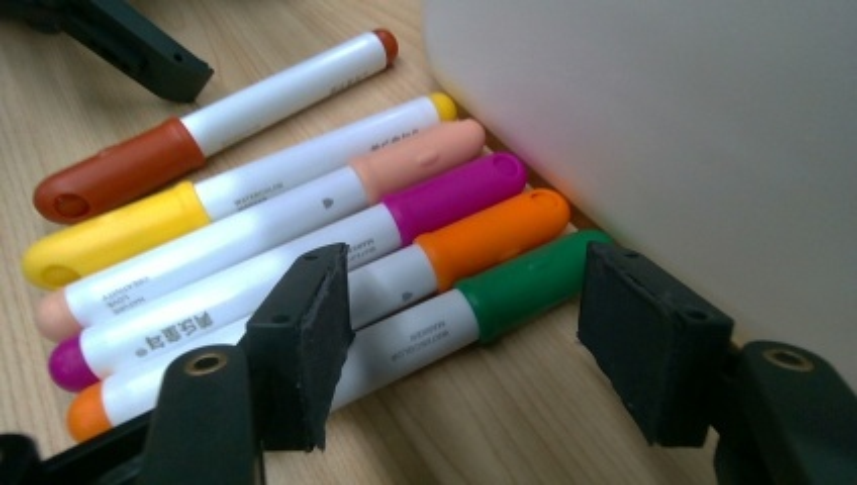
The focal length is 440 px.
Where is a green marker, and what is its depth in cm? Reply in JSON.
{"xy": [475, 308], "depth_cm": 10.9}
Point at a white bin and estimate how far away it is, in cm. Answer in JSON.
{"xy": [655, 132], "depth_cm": 9.4}
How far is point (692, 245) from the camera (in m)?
0.101
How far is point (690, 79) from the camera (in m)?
0.081
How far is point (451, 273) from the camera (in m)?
0.117
